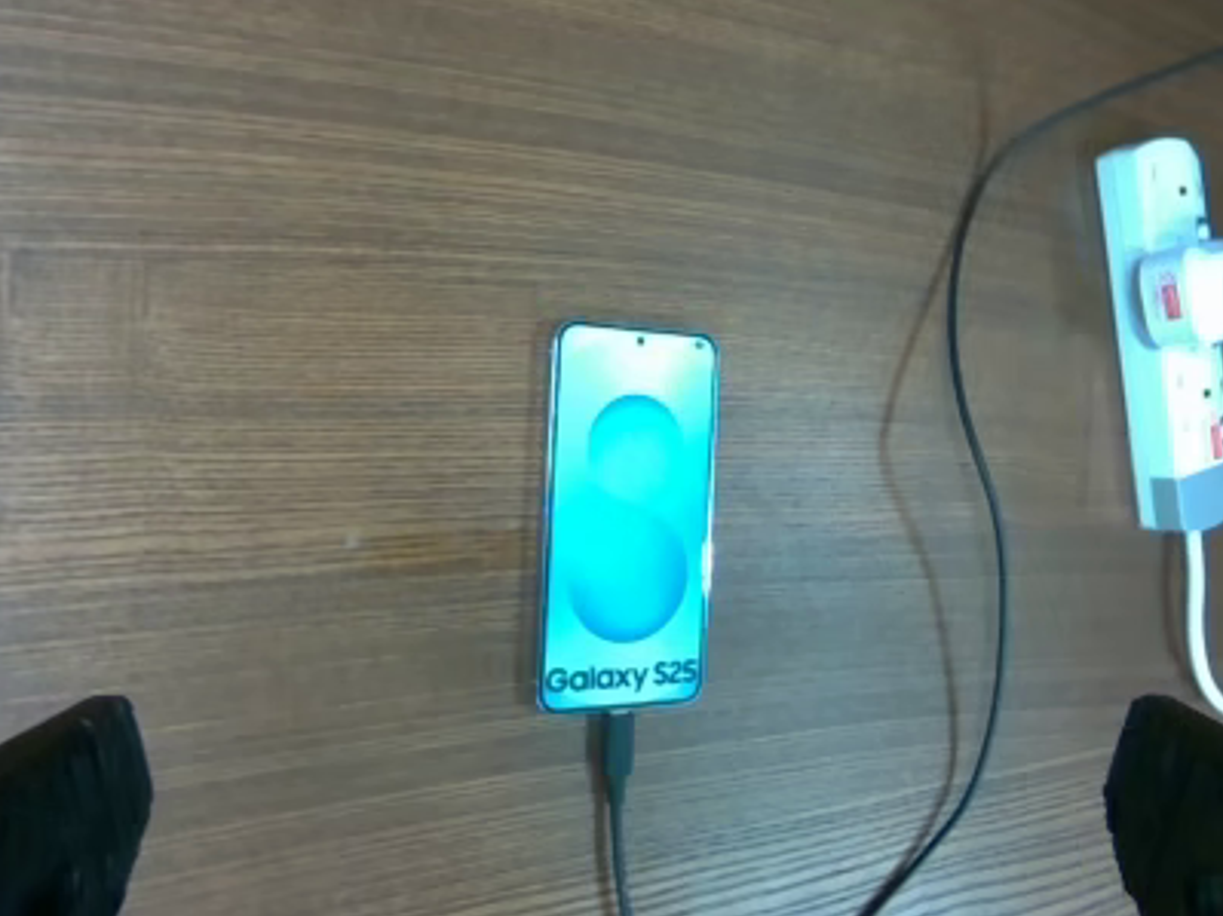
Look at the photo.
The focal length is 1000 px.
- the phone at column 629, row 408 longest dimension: 5.7in
